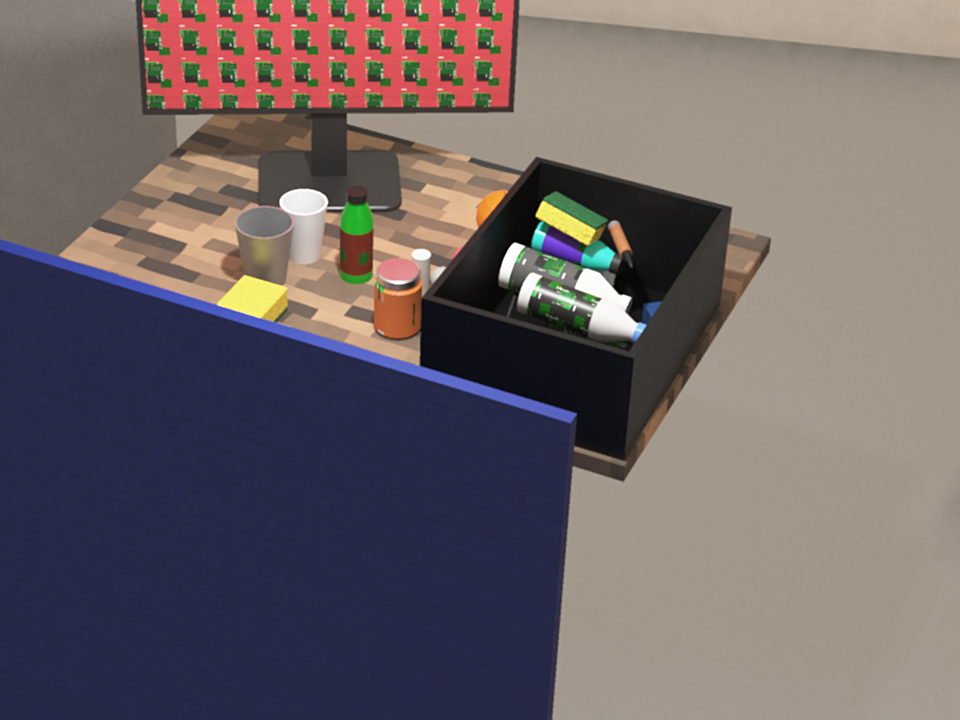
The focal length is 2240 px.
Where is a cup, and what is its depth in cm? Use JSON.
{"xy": [265, 242], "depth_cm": 319.2}
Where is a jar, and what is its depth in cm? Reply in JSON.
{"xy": [397, 298], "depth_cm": 312.5}
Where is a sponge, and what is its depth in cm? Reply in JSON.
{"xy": [571, 218], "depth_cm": 314.2}
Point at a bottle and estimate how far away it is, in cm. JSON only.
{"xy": [576, 250], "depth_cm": 317.2}
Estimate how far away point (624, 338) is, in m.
2.99
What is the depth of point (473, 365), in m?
2.99
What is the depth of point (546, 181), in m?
3.26
